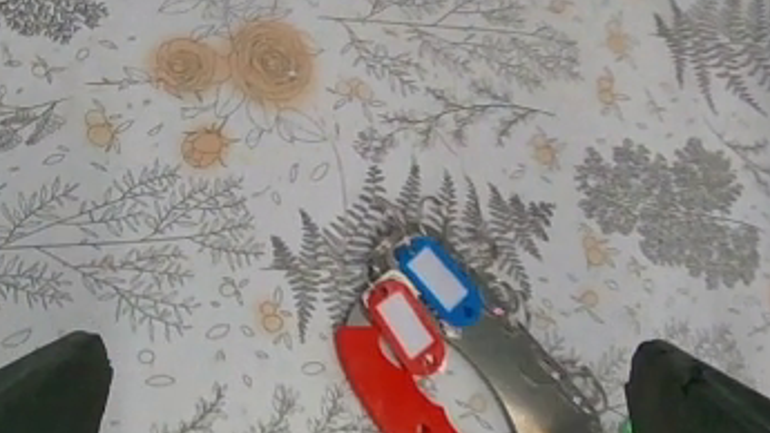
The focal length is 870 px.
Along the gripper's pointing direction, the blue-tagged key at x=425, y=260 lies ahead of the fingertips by 175 millimetres.
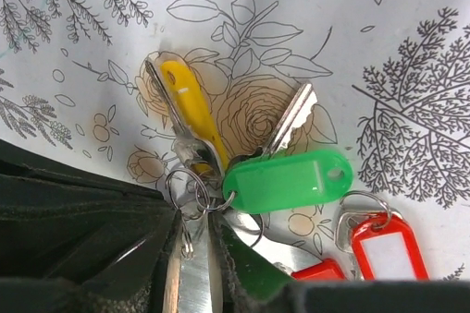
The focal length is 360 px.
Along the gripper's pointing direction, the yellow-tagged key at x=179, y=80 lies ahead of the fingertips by 34 millimetres.
